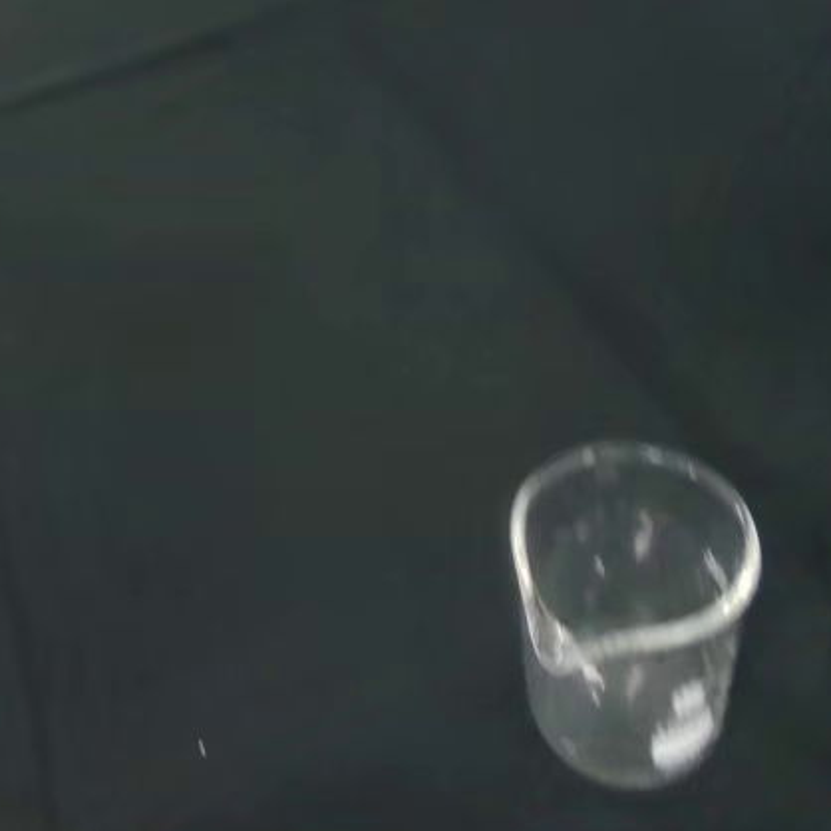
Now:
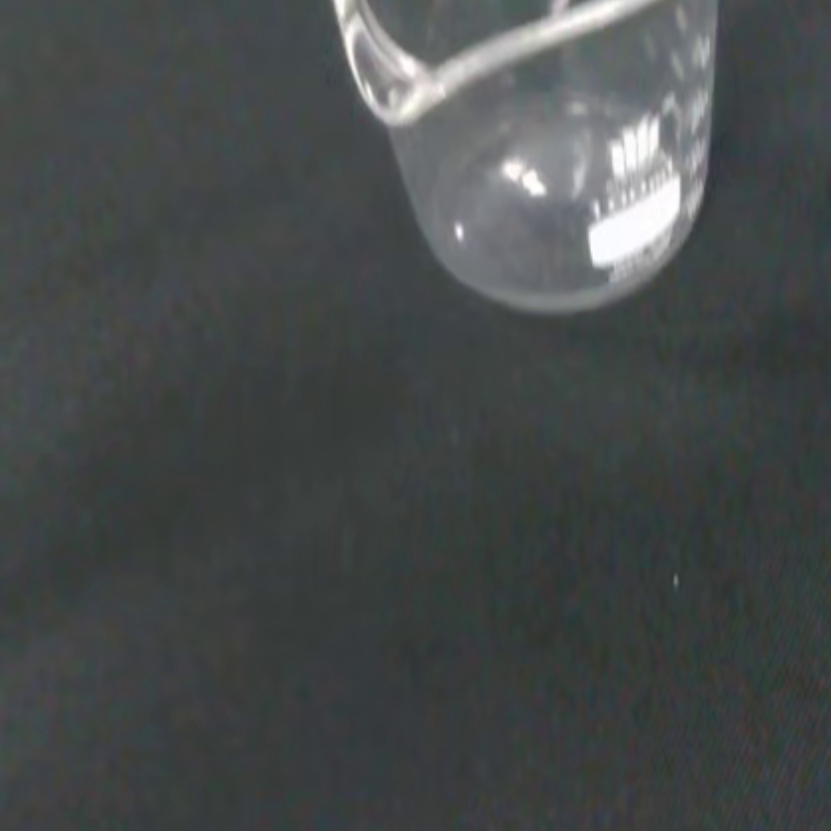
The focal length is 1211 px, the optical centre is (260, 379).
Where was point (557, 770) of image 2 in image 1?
out of view
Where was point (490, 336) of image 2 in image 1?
[576, 796]
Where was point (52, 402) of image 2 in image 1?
[257, 791]
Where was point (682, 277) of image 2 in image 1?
[708, 775]
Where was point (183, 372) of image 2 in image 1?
[355, 784]
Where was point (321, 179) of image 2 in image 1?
[458, 656]
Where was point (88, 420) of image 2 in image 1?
[284, 810]
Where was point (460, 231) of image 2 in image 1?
[562, 719]
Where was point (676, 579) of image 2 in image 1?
out of view
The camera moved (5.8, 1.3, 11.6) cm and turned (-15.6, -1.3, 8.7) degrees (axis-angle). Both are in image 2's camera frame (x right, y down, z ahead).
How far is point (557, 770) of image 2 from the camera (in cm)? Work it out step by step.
Match in image 1: out of view, so can't triangulate
Depth by eye ≈ 18.3 cm
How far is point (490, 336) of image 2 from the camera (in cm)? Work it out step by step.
Match in image 1: (576, 796)
Lens distortion: small
Corrected for the turn = (576, 796) rotated by (15.6, 1.3, -8.7) degrees = (622, 402)
Disparity in x = 622 − 490 = 132 px
Pixels from centre = 622 − 260 = 362 px
Depth = (focal length × move right − pixels from centre × move ahead) ÷ disparity = (1211 × 5.8 − 362 × 11.6) ÷ 132 = (7023.8 − 4199.2) ÷ 132 = 2824.6 ÷ 132 = 21.4 cm
